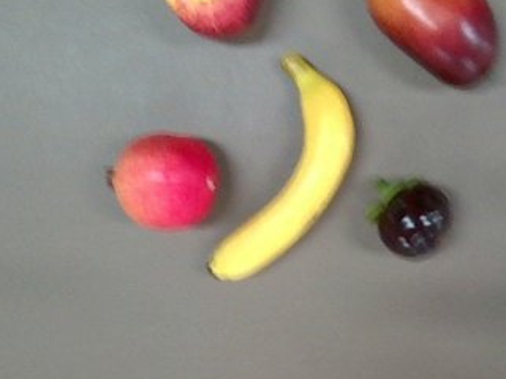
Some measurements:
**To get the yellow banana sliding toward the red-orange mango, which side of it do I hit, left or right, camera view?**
left

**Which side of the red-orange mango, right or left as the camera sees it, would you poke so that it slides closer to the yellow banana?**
right

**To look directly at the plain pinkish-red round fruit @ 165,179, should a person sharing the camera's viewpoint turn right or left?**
left

